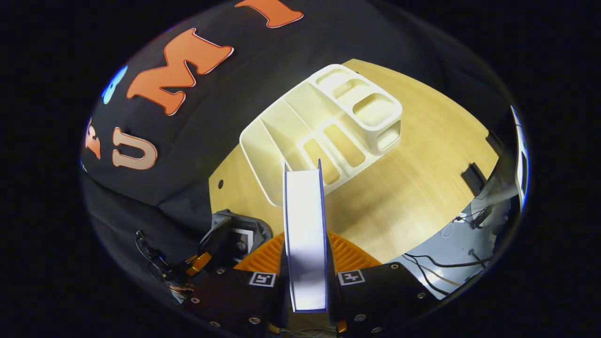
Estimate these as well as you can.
**Question:** Give me the depth of the spot at pixel (246, 176). I need it in millimeters.
**Answer:** 630 millimetres

**Question:** What's the depth of the spot at pixel (294, 154) in this frame in millimeters?
**Answer:** 480 millimetres

**Question:** Judging from the image, how far is the spot at pixel (388, 265) from the spot at pixel (246, 176) in millimeters?
**Answer:** 641 millimetres

**Question:** How far into the scene is the spot at pixel (388, 265), counting from the camera in millimeters?
**Answer:** 65 millimetres

**Question:** Give me the depth of the spot at pixel (258, 220). I need it in millimeters.
**Answer:** 494 millimetres

